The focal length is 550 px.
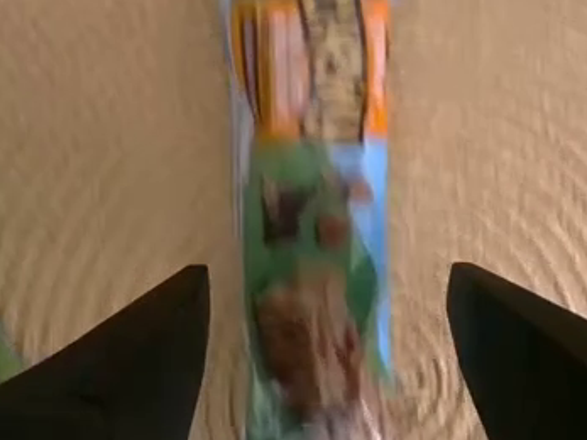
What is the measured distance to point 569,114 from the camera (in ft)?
0.425

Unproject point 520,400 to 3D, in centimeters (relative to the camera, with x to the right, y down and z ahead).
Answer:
(3.3, 2.6, 8.1)

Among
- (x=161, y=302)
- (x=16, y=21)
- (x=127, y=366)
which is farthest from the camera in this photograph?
(x=16, y=21)

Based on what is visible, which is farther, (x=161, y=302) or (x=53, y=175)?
(x=53, y=175)

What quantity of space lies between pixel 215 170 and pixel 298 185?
0.021 m

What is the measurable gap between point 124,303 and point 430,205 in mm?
74

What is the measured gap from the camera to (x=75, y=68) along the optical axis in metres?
0.122

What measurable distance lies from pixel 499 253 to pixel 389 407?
0.043 m

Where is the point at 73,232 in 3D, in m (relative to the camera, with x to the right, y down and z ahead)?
(-0.050, 0.003, 0.123)

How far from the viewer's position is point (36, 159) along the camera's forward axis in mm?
122

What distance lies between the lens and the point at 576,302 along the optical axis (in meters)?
0.130

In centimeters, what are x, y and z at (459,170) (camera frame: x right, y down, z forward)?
(3.8, -1.2, 12.8)

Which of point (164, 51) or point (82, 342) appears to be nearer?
point (82, 342)

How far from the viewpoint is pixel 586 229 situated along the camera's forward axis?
0.131m

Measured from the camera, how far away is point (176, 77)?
12.4cm

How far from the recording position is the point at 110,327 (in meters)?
0.077

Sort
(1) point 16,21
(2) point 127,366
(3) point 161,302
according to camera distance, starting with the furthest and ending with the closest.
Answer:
(1) point 16,21
(3) point 161,302
(2) point 127,366

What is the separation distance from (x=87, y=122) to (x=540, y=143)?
0.105 meters

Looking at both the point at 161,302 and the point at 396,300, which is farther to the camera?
the point at 396,300

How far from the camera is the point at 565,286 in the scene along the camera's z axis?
13.0 centimetres

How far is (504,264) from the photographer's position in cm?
12.9

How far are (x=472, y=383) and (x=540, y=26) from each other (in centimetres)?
8.6
